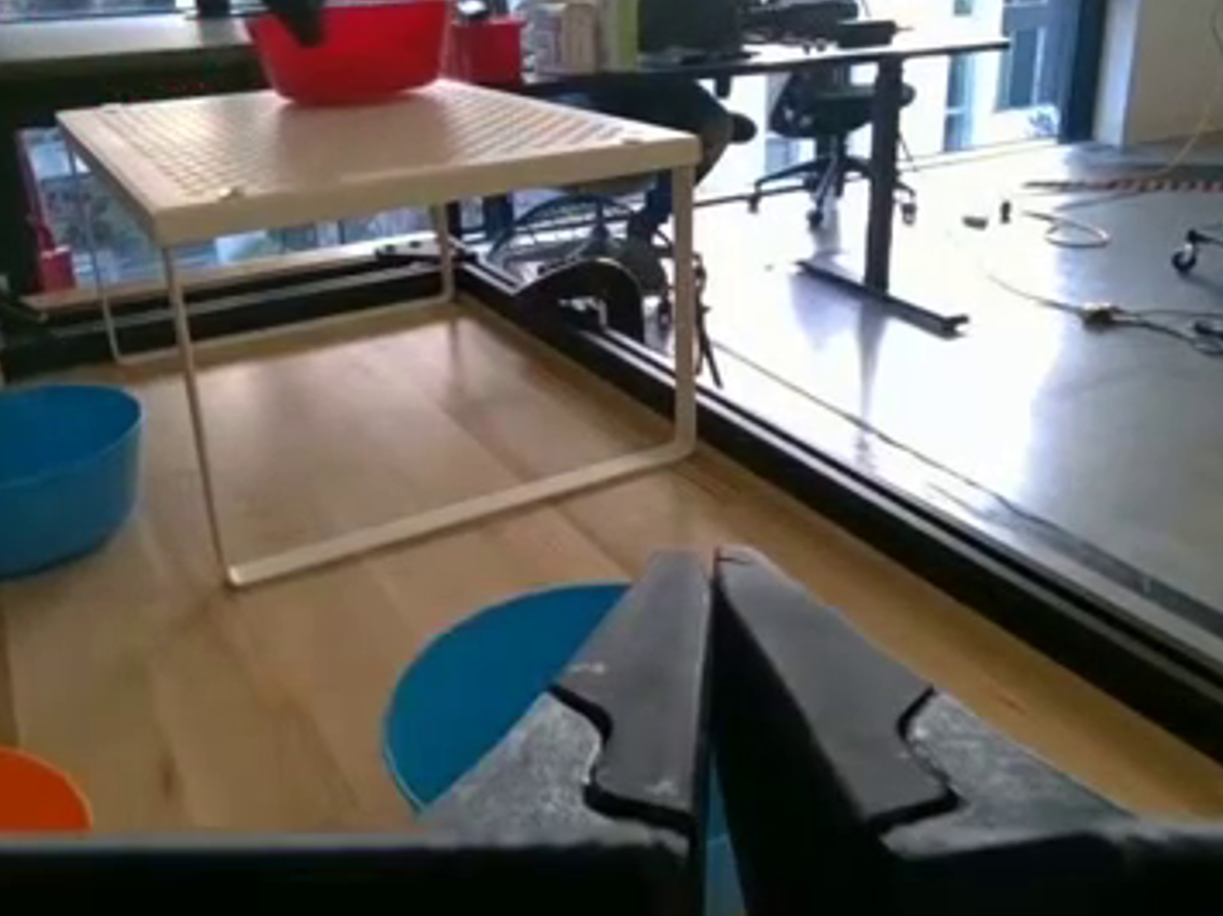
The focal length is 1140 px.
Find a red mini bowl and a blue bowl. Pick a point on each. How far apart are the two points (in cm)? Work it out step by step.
Red mini bowl: pixel (377, 56), depth ≈ 62.4 cm
Blue bowl: pixel (43, 497), depth ≈ 44.5 cm
Difference across the image ≈ 24.8 cm
Depth difference = 62.4 − 44.5 = 17.9 cm
Straight-line distance = √(difference across the image² + depth difference²) = √(24.8² + 17.9²) = 30.6 cm
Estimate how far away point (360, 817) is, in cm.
33.1
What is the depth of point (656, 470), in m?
0.54
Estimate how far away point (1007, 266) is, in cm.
343.7
